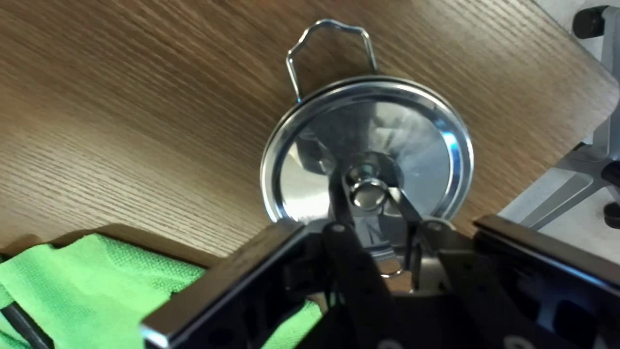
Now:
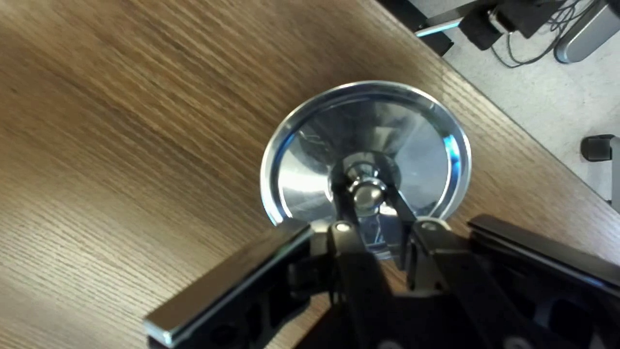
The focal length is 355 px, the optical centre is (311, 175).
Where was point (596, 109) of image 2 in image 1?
out of view
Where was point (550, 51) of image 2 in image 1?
out of view
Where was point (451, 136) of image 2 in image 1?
moved
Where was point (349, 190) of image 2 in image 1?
moved
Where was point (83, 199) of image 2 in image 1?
out of view
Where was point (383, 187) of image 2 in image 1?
moved
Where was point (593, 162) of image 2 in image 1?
[588, 37]
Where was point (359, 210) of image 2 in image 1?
moved
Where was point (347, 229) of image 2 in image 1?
moved
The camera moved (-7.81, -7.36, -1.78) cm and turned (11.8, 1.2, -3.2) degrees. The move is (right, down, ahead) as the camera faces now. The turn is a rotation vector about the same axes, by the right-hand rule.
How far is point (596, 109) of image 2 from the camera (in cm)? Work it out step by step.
Same point in image 1: out of view, so can't triangulate
Depth ≈ 87.9 cm
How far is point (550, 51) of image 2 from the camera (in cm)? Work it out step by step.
Same point in image 1: out of view, so can't triangulate
Depth ≈ 84.4 cm
